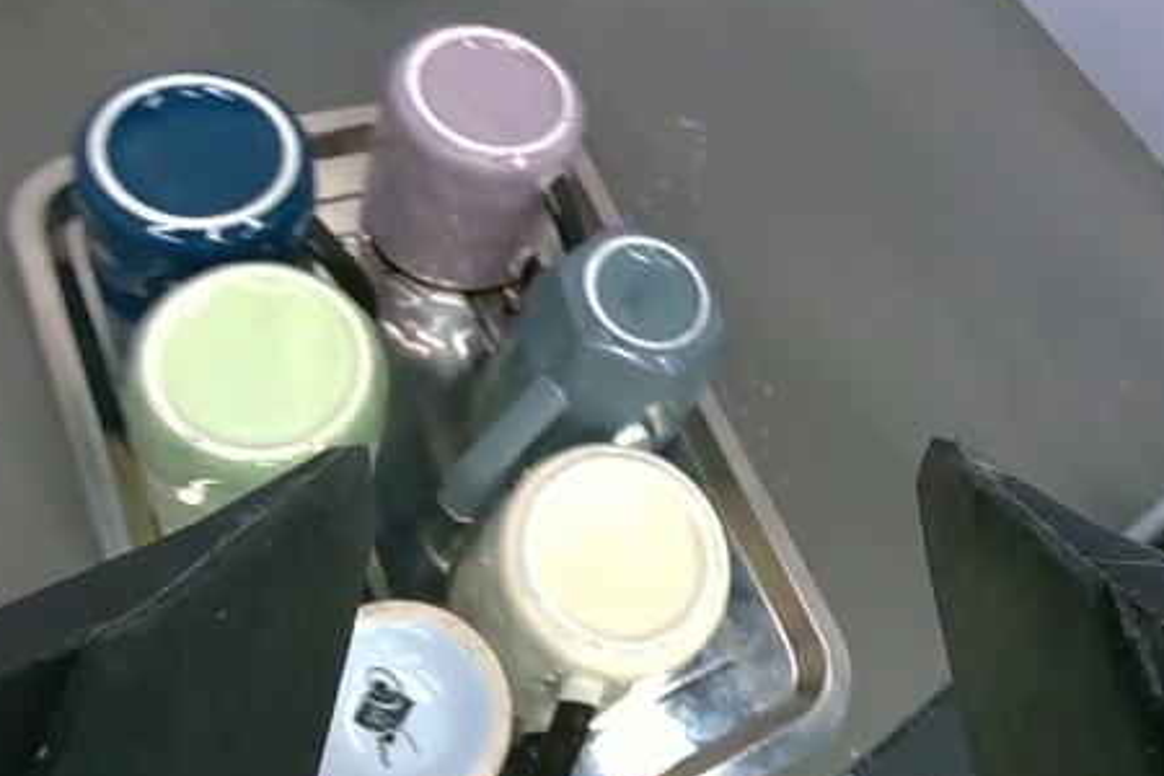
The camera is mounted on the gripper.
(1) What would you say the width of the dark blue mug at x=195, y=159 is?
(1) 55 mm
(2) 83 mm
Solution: (2) 83 mm
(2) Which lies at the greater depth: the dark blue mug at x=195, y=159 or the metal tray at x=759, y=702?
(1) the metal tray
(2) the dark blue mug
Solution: (1) the metal tray
